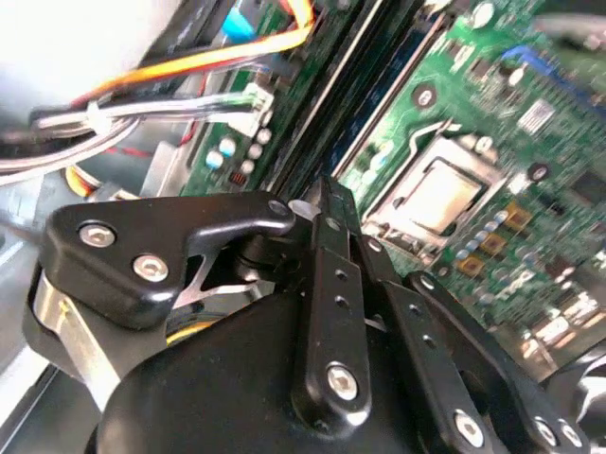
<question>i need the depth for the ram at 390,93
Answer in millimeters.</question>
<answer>158 mm</answer>
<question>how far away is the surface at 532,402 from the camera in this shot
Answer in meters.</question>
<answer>0.087 m</answer>
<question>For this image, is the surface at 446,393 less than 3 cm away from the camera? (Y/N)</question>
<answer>N</answer>
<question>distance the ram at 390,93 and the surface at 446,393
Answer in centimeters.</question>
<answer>12.4 cm</answer>
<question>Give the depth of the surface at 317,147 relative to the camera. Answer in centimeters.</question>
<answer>18.2 cm</answer>
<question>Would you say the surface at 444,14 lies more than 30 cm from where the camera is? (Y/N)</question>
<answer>N</answer>
